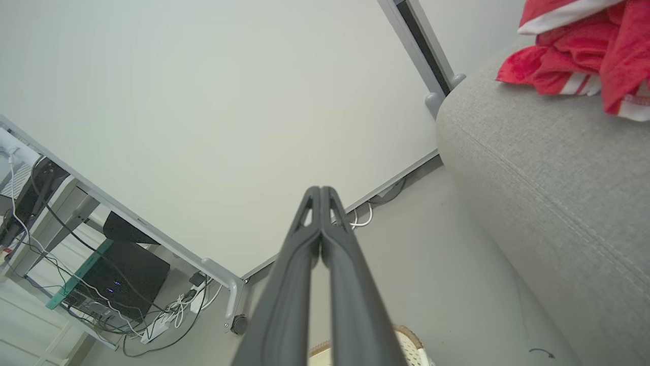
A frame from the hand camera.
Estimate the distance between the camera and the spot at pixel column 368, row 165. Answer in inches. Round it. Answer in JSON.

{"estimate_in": 31}

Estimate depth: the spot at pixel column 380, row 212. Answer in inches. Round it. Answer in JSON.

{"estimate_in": 34}

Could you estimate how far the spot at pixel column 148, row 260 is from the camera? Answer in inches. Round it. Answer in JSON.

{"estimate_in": 77}

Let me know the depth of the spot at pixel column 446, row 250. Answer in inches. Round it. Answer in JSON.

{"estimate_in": 24}

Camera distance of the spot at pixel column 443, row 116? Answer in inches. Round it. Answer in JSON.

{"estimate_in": 16}

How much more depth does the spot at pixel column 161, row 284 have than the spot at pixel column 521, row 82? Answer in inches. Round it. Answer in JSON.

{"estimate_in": 66}

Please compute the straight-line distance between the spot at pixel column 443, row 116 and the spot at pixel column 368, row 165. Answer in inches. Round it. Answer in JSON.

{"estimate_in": 15}

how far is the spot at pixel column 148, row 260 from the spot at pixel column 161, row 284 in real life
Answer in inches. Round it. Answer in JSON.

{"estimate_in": 9}

